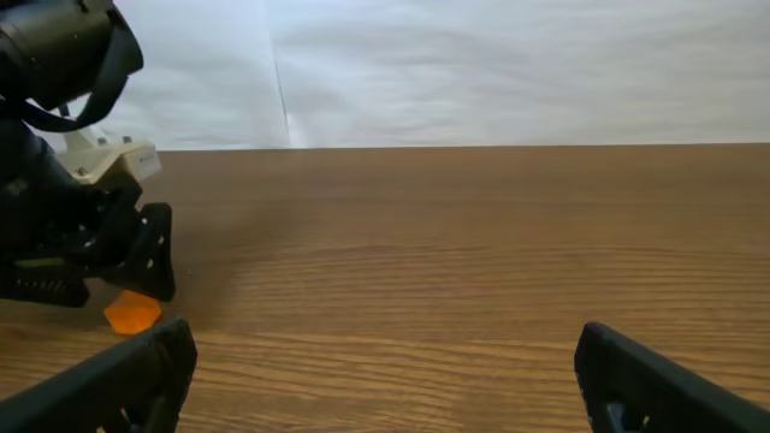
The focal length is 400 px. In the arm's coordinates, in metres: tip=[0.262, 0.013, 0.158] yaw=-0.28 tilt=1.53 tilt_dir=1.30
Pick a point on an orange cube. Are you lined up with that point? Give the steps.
Orange cube: pixel (132, 313)
Spot straight below the gripper: below the image
Gap right in the image ≈ -0.219 m
Gap up in the image ≈ 0.165 m
Image right, in the arm's axes = (cos(yaw), sin(yaw)) = (cos(-0.28), sin(-0.28)) = (0.961, -0.276)
Image up, in the arm's axes = (-sin(yaw), cos(yaw)) = (0.276, 0.961)
Move = gap right · image right + gap up · image up = -0.219 · (0.961, -0.276) + 0.165 · (0.276, 0.961) = (-0.165, 0.219) m
Goal = tip + move = (0.262, 0.013) + (-0.165, 0.219) = (0.097, 0.232) m
Length of the move = √((-0.165)² + 0.219²) = 0.274 m
Lined up (within 0.02 m)? 0.274 ≥ 0.02, so no
